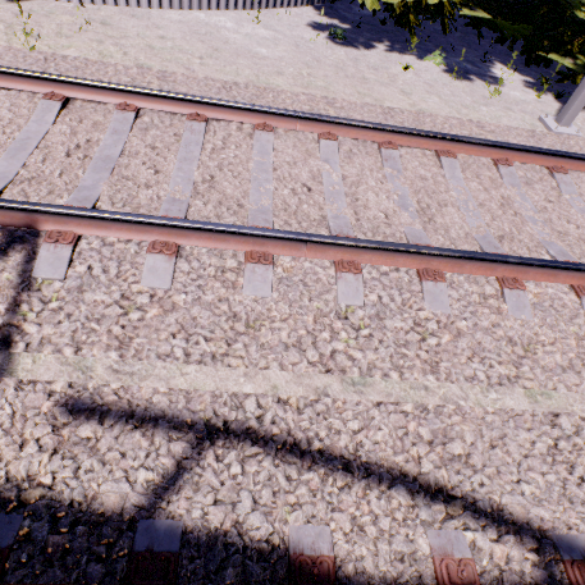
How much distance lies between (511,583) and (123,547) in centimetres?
204

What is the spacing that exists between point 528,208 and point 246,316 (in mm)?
3627

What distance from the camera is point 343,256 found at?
11.7 feet

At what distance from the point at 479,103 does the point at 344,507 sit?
682 centimetres

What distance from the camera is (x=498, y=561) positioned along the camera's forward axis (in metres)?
2.40

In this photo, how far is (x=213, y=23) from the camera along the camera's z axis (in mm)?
6972

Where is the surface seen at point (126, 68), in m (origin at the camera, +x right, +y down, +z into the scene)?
(-2.28, -3.07, 5.32)

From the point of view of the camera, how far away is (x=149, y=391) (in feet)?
9.00

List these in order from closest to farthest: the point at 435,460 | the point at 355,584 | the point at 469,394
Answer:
the point at 355,584, the point at 435,460, the point at 469,394

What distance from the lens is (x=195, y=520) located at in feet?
7.41

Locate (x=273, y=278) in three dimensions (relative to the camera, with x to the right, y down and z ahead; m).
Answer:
(-0.16, -0.13, 3.38)

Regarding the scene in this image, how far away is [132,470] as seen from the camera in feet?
7.80

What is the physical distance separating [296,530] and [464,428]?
1389 millimetres

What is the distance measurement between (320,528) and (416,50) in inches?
338

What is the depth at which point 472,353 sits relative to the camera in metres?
3.38

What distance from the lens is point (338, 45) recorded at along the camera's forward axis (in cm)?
734

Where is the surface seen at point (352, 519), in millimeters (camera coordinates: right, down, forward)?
(333, 1253, 2407)

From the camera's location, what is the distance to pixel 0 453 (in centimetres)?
231

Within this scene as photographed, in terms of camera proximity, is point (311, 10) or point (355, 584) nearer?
point (355, 584)

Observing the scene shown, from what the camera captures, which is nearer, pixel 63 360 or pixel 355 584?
pixel 355 584

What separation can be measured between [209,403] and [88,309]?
1143 millimetres

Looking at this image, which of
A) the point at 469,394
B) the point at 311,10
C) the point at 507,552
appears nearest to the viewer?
the point at 507,552

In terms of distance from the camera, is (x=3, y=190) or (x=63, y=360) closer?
(x=63, y=360)
